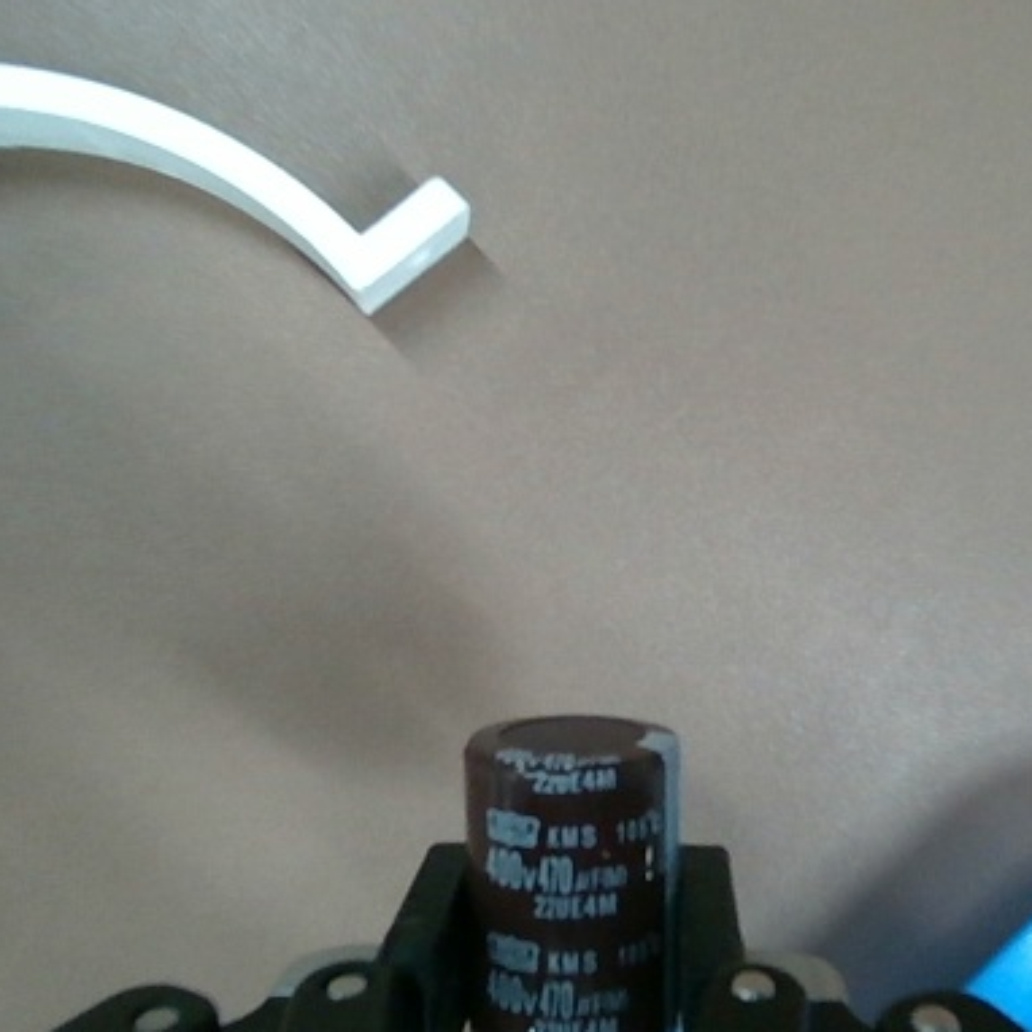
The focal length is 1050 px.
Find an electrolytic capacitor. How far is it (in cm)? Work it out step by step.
Pixel: (571, 900)
Opposite edges: (475, 915), (675, 913)
Span in pixels = √((675 − 475)² + (915 − 913)²) = 200 px
True span ≈ 2.6 cm
Distance = focal length × true span / span in pixels = 1050 × 2.6 / 200 = 13.7 cm
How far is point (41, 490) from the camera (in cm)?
19.9
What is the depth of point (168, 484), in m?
0.20
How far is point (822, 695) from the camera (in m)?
0.23
